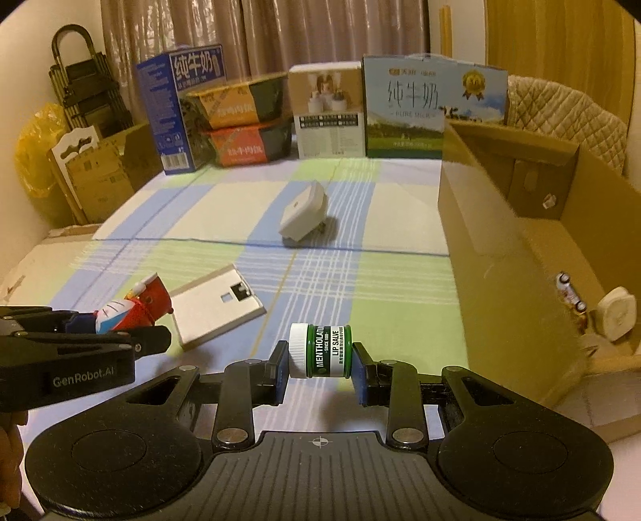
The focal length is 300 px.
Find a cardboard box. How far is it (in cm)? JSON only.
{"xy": [508, 247], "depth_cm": 14.3}
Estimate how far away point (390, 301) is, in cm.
27.6
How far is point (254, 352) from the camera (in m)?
0.246
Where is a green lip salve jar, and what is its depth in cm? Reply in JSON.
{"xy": [319, 350], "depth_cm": 13.2}
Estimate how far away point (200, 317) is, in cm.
28.0
